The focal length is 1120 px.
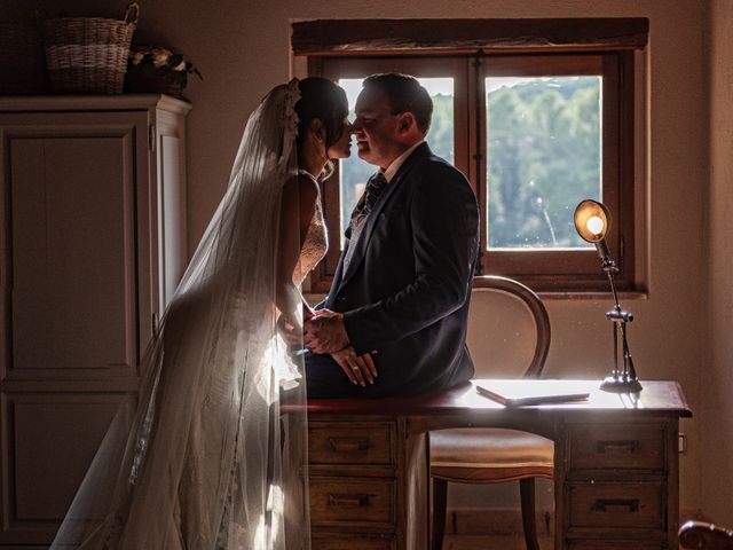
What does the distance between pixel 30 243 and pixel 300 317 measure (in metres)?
1.67

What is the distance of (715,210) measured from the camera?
4391mm

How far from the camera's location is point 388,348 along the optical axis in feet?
10.4

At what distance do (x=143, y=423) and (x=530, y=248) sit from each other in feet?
7.37

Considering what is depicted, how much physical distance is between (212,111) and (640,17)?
180 centimetres

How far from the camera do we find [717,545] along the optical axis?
1.41 m

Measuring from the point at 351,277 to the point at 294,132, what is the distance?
47 cm

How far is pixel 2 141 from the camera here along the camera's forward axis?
14.0ft

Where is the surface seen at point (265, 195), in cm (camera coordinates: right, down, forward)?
(-28, -22, 307)

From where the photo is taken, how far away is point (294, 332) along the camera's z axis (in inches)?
122

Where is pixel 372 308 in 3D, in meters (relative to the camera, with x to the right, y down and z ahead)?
(0.02, 0.09, 3.08)

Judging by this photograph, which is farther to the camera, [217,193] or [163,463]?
[217,193]

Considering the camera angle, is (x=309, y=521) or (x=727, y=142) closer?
(x=309, y=521)

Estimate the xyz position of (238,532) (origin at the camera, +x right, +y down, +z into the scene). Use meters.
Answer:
(-0.34, 0.68, 2.95)

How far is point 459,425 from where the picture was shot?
2967mm

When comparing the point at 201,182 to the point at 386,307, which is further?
the point at 201,182

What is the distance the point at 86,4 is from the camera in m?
4.66

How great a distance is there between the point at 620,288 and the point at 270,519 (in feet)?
7.46

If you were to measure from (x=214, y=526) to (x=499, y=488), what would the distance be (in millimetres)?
2066

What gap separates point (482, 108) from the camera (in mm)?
4723

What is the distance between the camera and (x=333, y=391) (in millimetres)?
3213
